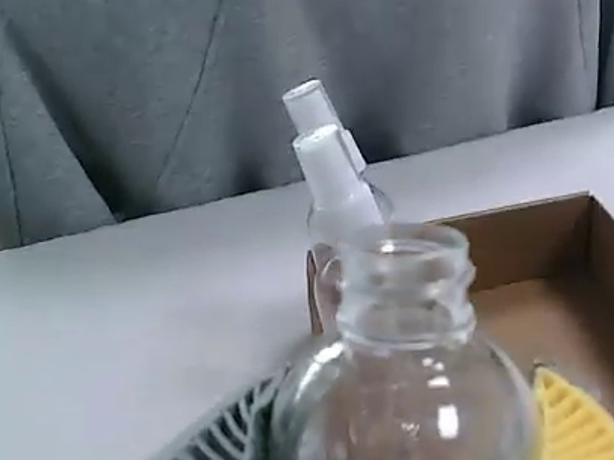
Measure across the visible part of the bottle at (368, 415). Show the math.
True size ≈ 4.1 cm
Opposite edges: (272, 415), (534, 415)
Apparent size = 534 - 272 = 262 px
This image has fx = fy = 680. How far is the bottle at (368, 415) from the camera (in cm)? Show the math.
Depth = focal length · true size / apparent size = 680 · 4.1 / 262 = 10.6 cm
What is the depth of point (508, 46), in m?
0.492
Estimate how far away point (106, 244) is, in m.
0.484
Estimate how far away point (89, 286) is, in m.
0.446
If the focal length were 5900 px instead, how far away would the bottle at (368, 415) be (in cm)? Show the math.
Depth = focal length · true size / apparent size = 5900 · 4.1 / 262 = 92.3 cm
